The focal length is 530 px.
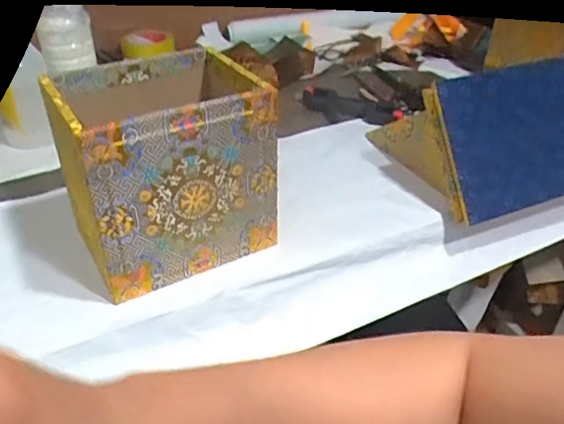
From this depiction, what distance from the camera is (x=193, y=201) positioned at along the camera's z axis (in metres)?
0.501

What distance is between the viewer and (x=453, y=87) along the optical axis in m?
0.646

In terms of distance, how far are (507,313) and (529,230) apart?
2.835 ft

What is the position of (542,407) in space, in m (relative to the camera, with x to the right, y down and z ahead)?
(0.136, 0.102, 0.278)

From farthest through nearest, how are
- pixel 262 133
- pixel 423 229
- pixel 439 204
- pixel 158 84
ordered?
pixel 439 204 → pixel 423 229 → pixel 158 84 → pixel 262 133

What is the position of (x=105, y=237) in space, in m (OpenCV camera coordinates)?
(-0.156, 0.023, 0.470)

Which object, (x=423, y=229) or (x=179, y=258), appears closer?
(x=179, y=258)

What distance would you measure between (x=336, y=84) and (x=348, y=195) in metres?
0.386

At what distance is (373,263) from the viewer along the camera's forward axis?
61.7 centimetres

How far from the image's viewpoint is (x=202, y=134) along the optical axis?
471mm

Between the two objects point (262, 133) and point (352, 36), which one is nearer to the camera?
point (262, 133)

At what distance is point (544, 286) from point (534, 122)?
2.205 ft

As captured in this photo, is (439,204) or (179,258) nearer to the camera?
(179,258)

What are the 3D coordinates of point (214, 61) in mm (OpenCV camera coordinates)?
(-73, -162, 575)

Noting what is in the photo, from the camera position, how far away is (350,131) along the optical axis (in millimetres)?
810

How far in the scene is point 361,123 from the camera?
84.4 centimetres

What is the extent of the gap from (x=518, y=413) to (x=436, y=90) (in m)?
0.428

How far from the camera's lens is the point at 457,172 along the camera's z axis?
2.078 feet

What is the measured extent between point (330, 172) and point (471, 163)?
0.180 metres

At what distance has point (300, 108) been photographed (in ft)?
3.052

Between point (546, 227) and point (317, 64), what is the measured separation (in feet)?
1.925

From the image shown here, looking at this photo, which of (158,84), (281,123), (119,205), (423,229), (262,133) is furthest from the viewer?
(281,123)

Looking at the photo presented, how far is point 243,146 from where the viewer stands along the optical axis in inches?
19.74
